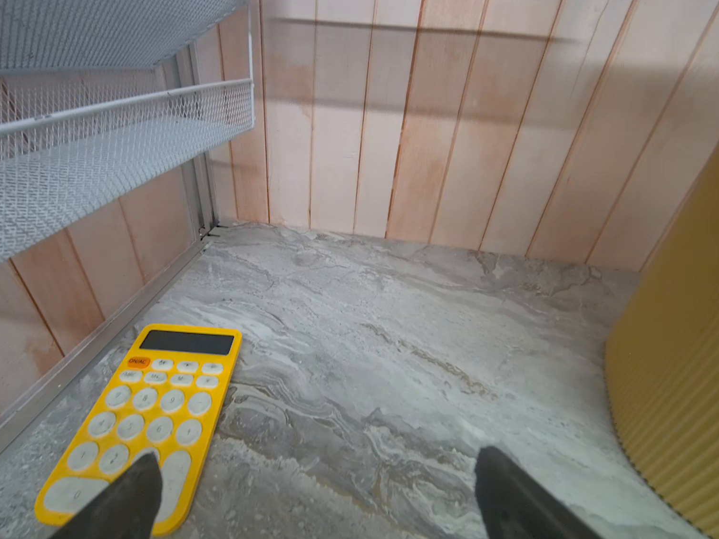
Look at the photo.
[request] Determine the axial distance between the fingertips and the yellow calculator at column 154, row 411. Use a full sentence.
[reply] Depth-wise, along the approach, the yellow calculator at column 154, row 411 lies in front of the fingers by 0.099 m.
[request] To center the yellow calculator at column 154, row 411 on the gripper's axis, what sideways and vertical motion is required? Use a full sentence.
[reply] It's 0.109 m left and 0.082 m down in the gripper's frame.
